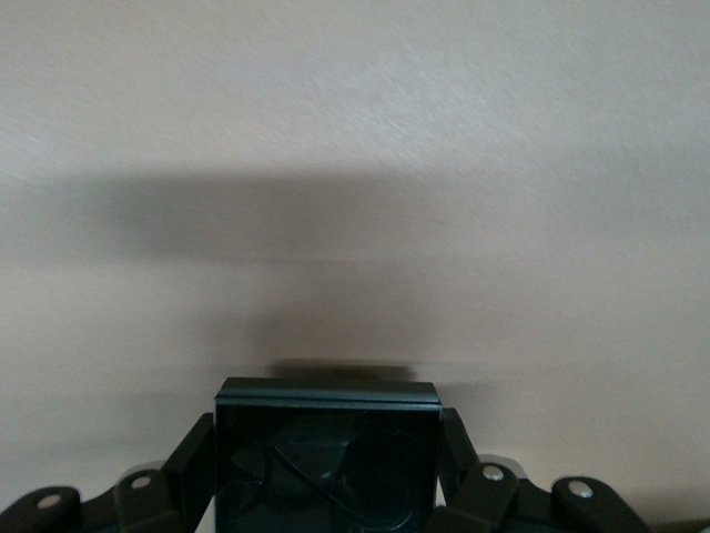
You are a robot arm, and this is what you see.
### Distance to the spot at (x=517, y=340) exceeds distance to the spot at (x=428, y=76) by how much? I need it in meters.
0.022 m

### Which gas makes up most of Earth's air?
Nitrogen

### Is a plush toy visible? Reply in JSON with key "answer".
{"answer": "no"}

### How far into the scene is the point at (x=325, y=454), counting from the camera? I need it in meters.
0.133 m

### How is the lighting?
Dim, with soft shadows

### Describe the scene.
A plain, pale beige-grey surface fills most of the view, with soft shadows across it. At the bottom edge is a dark, glossy, box-like part with black jointed arms on both sides, fastened with round metal pins or screws.

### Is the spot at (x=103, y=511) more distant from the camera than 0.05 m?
Yes

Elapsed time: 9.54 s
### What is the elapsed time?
9.54 s

